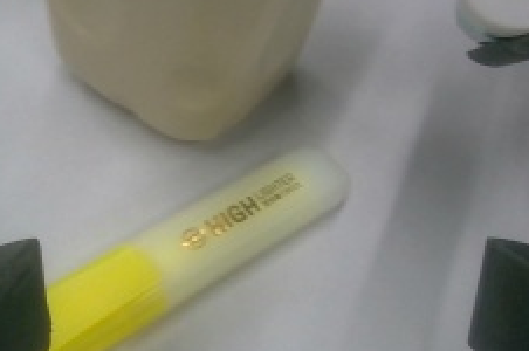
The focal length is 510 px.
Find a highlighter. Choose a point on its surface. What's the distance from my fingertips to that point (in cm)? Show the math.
Where the fingertips would meet: pixel (251, 265), depth ≈ 11.4 cm
Highlighter: pixel (111, 298), depth ≈ 14.5 cm
Forward = object depth - fingertip depth = 14.5 - 11.4 = 3.1 cm
Right of the fingertips ≈ -3.7 cm
Down from the fingertips ≈ 1.1 cm
Distance = √(forward² + right² + down²) = √(3.1² + (-3.7)² + 1.1²) = 5.0 cm
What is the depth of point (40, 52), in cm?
20.7
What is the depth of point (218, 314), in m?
0.16
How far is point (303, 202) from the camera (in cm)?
17.3
